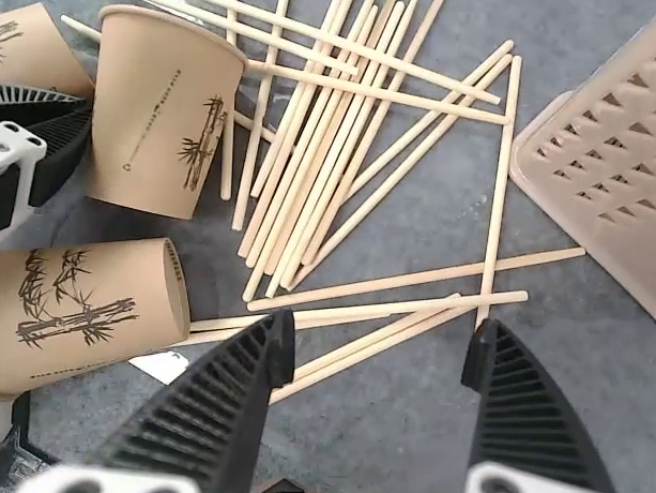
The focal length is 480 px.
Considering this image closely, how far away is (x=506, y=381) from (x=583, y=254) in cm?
21.2

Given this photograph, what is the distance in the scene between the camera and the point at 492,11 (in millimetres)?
302

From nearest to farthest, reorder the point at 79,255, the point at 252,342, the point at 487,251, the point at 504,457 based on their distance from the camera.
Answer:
the point at 504,457, the point at 252,342, the point at 79,255, the point at 487,251

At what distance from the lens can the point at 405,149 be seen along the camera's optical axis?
0.288 m

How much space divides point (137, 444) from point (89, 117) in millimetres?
204

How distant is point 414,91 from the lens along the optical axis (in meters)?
0.294

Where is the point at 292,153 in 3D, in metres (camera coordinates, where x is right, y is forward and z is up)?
(-0.021, 0.287, 0.055)

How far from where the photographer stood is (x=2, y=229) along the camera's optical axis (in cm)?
20.3

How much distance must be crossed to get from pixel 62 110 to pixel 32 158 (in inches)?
2.19

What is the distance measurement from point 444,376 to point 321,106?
0.172 metres

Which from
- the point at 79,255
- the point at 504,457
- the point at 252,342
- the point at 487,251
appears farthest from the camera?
the point at 487,251

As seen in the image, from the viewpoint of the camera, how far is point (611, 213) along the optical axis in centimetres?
24.6

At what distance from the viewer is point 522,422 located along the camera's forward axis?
89 millimetres

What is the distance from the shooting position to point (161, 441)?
86 millimetres

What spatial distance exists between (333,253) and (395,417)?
0.097 metres

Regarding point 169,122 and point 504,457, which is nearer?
point 504,457

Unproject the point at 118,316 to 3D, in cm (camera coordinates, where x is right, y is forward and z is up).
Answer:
(-9.3, 21.5, -3.1)

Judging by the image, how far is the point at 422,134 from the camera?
0.290 m

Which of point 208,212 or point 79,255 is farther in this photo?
point 208,212

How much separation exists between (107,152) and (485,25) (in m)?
0.233

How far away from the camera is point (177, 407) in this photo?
0.094 m

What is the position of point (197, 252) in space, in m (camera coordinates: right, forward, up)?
(-0.074, 0.276, -0.003)

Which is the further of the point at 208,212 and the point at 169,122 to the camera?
the point at 208,212
